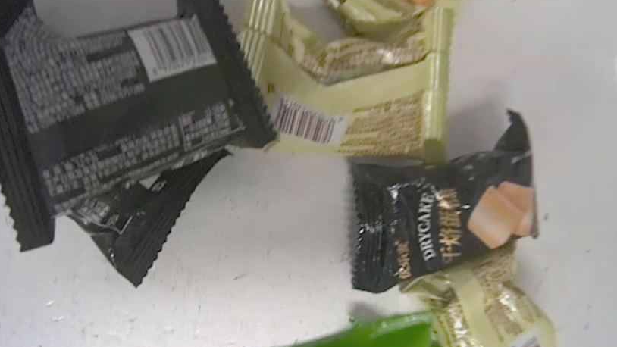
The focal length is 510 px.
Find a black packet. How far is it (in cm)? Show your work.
Pixel: (436, 214)
Opposite edges: (356, 231), (532, 172)
Size in the image = sqrt((532 - 356)**2 + (231 - 172)**2) = 186 px
True size ~ 7.2 cm
Depth = focal length * true size / size in the image = 510 * 7.2 / 186 = 19.7 cm
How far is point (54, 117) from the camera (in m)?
0.14
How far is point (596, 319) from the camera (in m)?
0.26
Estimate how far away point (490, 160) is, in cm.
20.2
